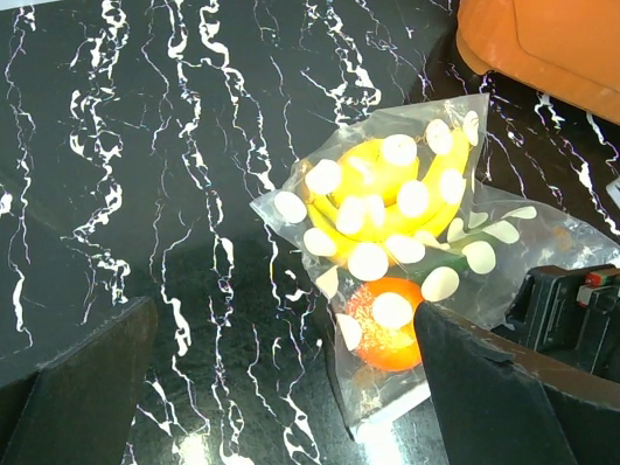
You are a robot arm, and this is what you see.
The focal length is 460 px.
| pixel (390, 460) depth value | 38 cm. |
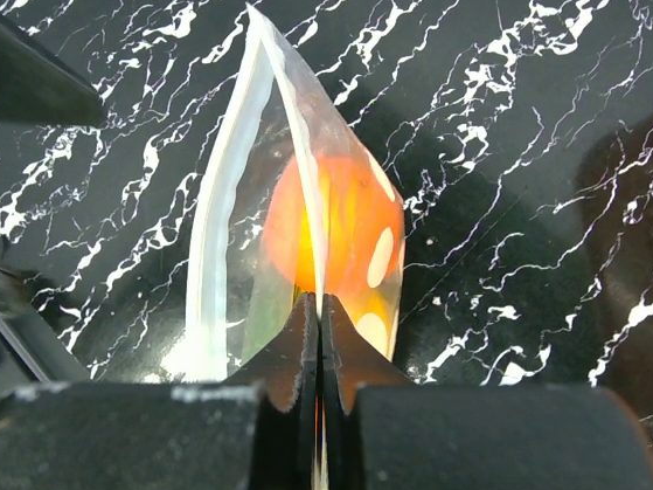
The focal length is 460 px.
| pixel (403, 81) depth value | 41 cm. |
